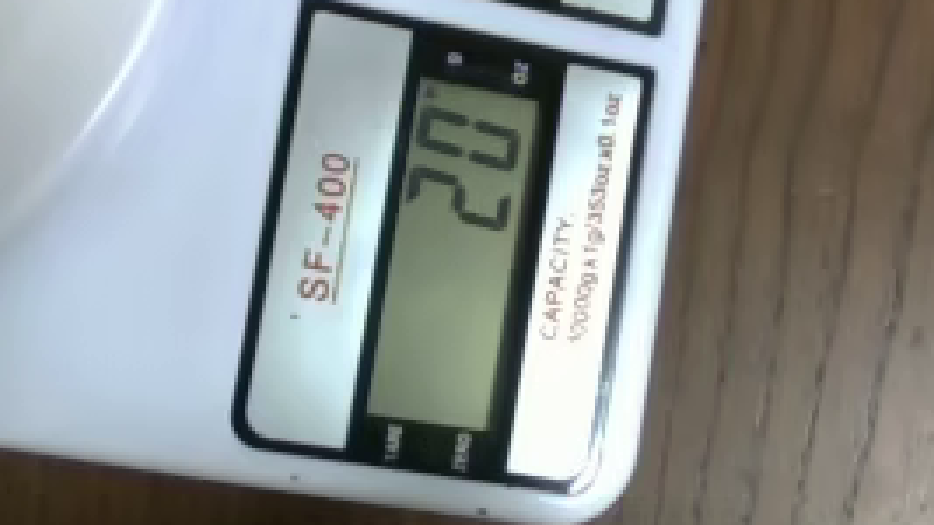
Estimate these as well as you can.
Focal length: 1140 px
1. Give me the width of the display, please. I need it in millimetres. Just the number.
19
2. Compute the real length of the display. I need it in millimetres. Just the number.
51
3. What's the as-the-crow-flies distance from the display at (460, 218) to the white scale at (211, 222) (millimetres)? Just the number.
37
